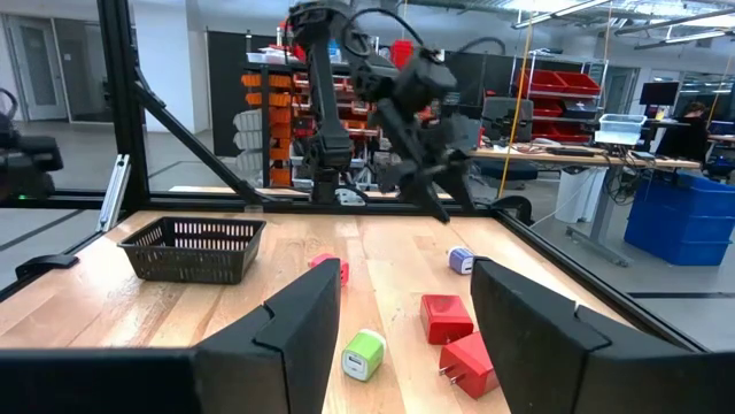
Say how far the surface at column 178, row 292 is from the surface at column 500, row 369. No need to be exact. Tell me briefly. -> Approximately 0.4 m.
Distance of the surface at column 487, row 112 from the lens? No need to be exact. Tell me briefly. -> About 2.9 m from the camera.
Estimate the depth separation of the surface at column 459, row 20 relative to the surface at column 651, row 282. No need to be exact. Tell me briefly. -> Looks like 2.3 m.
When you look at this picture and think about how far things are from the camera, which would you say is nearer, the surface at column 178, row 292 or the surface at column 549, row 128? Tell me briefly. -> That would be the surface at column 178, row 292.
Give me the range from the camera to the surface at column 187, row 332. No need to be exact. Tell me briefly. -> Close to 0.4 m.
Please verify whether the lens is less than 0.13 m from the surface at column 500, row 369. Write 1 for yes and 0 for no. -> 1
distance the surface at column 187, row 332 and the surface at column 549, row 128
No need to be exact. Tell me briefly. -> Around 4.0 m, point to point.
